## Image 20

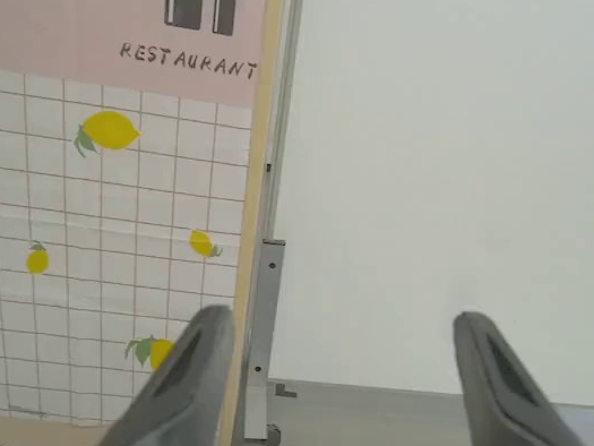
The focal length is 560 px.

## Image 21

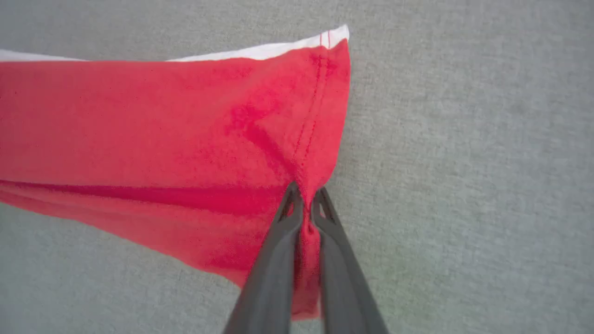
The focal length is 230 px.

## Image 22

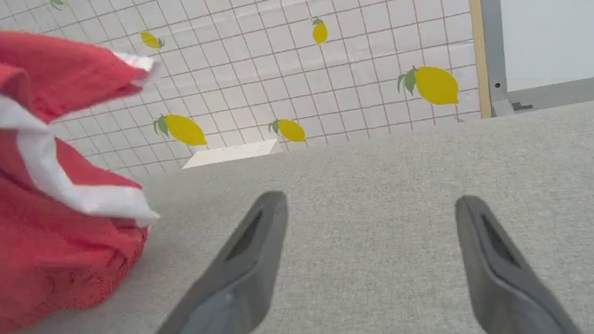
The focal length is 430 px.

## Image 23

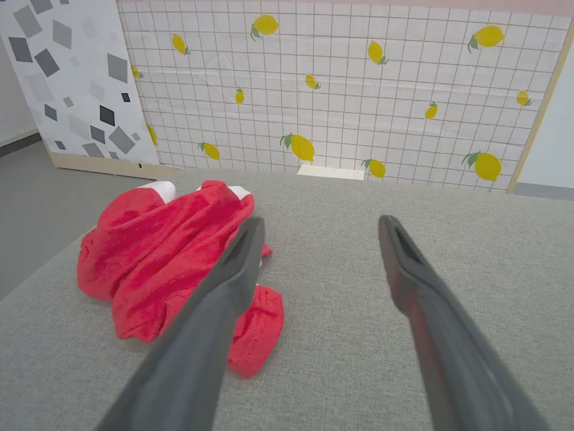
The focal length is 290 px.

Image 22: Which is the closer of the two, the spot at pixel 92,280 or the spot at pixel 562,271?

The spot at pixel 562,271.

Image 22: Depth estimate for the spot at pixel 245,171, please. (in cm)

41.2 cm.

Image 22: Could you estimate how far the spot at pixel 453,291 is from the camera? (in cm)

20.7 cm.

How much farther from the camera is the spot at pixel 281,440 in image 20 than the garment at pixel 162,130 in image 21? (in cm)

85.8 cm.

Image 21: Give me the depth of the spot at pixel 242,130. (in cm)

13.8 cm.

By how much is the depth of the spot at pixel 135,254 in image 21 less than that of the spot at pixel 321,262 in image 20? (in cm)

85.0 cm.

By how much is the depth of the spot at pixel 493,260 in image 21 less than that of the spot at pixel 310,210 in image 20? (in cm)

86.6 cm.

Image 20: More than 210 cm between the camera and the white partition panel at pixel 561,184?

No.

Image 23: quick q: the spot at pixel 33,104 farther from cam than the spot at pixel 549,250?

Yes.

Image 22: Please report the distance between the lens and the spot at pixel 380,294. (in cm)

22.3 cm.

